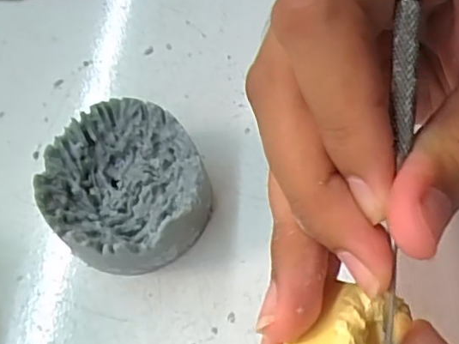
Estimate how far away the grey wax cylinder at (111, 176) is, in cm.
18.3
